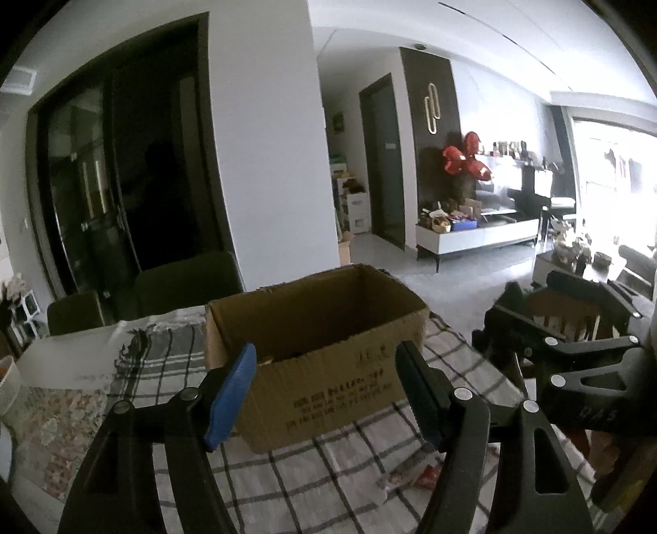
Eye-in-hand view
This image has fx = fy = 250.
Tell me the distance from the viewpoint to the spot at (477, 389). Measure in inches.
The camera sees the spot at (477, 389) at a depth of 12 in.

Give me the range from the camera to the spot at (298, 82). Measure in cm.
The distance between the lens and the spot at (298, 82) is 106 cm.

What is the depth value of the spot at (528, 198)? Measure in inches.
The estimated depth of the spot at (528, 198) from the camera is 99 in.

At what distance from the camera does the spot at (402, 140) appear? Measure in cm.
The camera sees the spot at (402, 140) at a depth of 227 cm.

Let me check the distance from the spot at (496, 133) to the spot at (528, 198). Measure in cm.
In the real scene, the spot at (496, 133) and the spot at (528, 198) are separated by 102 cm, point to point.

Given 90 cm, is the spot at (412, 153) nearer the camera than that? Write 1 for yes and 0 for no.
0

